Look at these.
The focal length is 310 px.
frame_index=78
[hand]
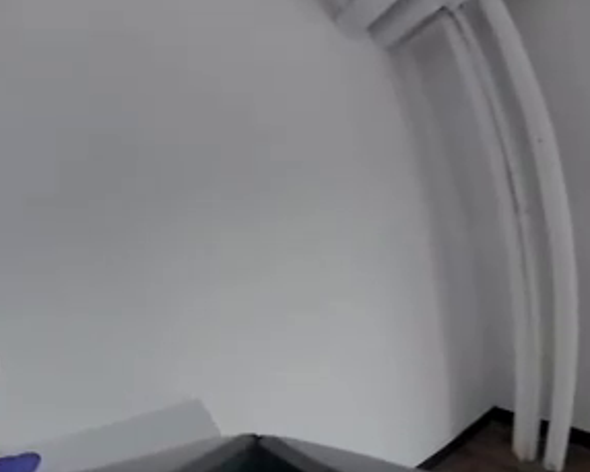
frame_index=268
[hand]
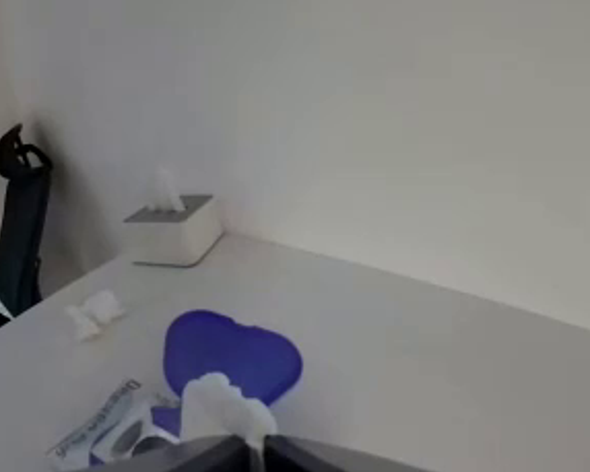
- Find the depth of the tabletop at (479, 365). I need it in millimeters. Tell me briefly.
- The camera is 240 mm from the tabletop at (479, 365).
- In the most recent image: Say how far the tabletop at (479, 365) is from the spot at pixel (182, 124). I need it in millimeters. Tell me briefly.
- Close to 500 mm.
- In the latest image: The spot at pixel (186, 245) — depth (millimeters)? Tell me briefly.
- Somewhere near 414 mm.
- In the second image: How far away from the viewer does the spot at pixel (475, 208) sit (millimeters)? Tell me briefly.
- Around 301 mm.
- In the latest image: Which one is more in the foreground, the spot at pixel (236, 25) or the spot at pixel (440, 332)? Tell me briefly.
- It looks like the spot at pixel (440, 332) is nearer.
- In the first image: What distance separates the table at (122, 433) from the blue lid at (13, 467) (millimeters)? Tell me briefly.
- Best guess: 255 mm.
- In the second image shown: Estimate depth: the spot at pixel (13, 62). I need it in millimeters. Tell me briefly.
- Close to 723 mm.
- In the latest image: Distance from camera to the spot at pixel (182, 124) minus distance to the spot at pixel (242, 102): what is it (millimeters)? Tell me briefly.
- Just about 71 mm.
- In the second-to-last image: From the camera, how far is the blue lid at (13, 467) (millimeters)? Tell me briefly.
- 333 mm from the camera.
